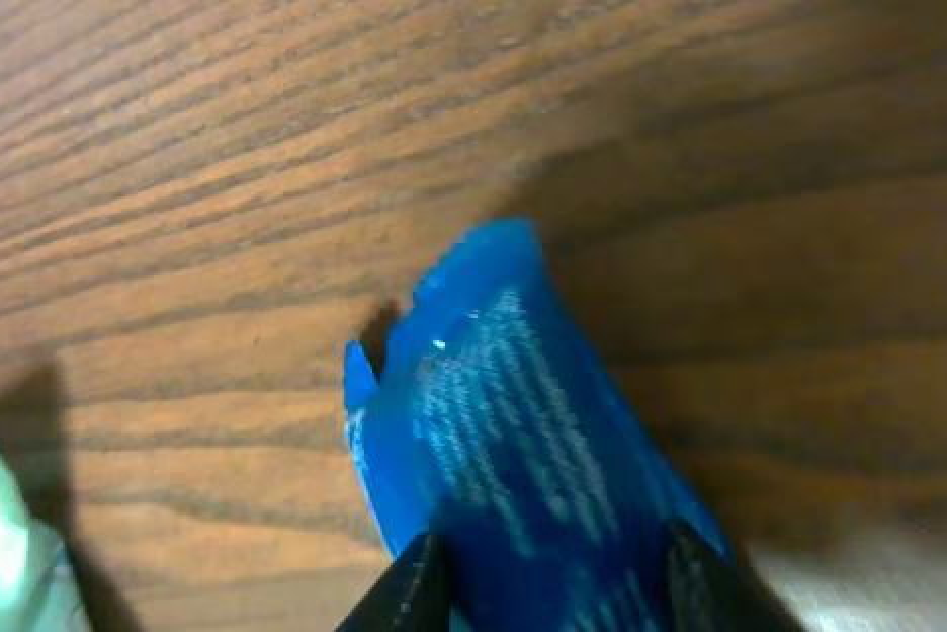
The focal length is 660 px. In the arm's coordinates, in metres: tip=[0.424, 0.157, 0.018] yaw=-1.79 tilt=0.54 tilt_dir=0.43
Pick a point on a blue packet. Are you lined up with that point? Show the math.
Blue packet: pixel (508, 460)
Where the gripper would land: (535, 587)
Offset right in the image ≈ -0.001 m
Offset up in the image ≈ 0.019 m
Image right, in the arm's axes = (cos(yaw), sin(yaw)) = (cos(-1.79), sin(-1.79)) = (-0.217, -0.976)
Image up, in the arm's axes = (-sin(yaw), cos(yaw)) = (0.976, -0.217)
Move = offset right * image right + offset up * image up = -0.001 * (-0.217, -0.976) + 0.019 * (0.976, -0.217) = (0.019, -0.003) m
Goal = tip + move = (0.424, 0.157) + (0.019, -0.003) = (0.443, 0.154) m
Distance to move = sqrt(0.019^2 + (-0.003)^2) = 0.019 m
Lined up (within 0.02 m)? 0.019 < 0.02, so yes
